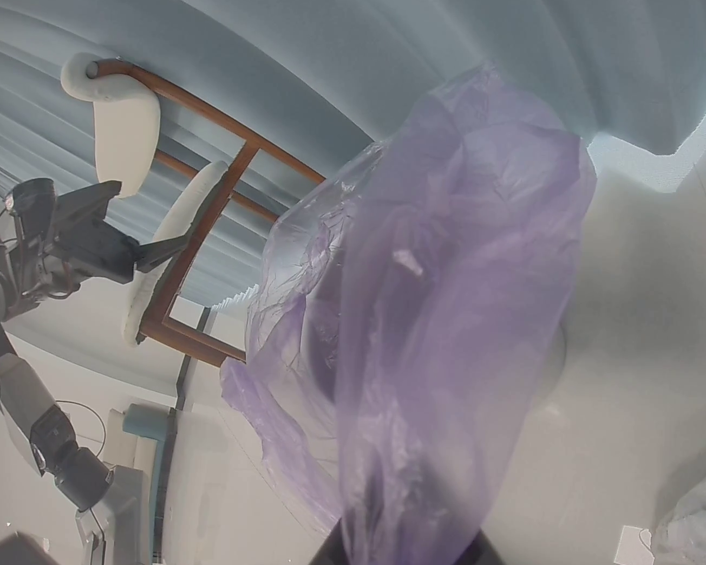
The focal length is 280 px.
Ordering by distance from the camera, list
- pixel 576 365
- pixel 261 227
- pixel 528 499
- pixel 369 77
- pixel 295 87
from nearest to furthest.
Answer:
pixel 528 499 → pixel 576 365 → pixel 369 77 → pixel 295 87 → pixel 261 227

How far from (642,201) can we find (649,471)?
338 millimetres

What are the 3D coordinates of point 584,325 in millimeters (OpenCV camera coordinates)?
(278, 46, 264)

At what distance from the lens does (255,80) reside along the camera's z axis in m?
0.447

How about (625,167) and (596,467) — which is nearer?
(596,467)

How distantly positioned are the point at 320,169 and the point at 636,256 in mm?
553

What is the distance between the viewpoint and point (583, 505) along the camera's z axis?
0.164m

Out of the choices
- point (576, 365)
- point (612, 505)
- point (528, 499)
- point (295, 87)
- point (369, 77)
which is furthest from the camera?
point (295, 87)

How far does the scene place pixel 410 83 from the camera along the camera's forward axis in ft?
1.252

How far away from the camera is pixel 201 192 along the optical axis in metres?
0.441

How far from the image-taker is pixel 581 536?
0.483 feet

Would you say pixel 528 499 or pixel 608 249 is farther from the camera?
pixel 608 249

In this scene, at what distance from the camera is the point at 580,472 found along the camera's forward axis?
0.610 feet

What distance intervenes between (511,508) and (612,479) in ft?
0.394

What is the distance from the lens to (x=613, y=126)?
0.272 m

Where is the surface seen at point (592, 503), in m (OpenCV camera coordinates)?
(0.228, 0.217, 0.158)

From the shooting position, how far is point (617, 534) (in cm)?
12.1

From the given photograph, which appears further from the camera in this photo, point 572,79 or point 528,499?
point 572,79

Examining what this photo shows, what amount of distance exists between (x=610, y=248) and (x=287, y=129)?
0.566 m

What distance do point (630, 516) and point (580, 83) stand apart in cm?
51.5

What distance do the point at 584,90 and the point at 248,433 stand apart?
4.273 feet

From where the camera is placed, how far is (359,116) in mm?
409

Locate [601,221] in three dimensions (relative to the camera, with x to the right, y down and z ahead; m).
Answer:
(0.336, -0.096, 0.292)
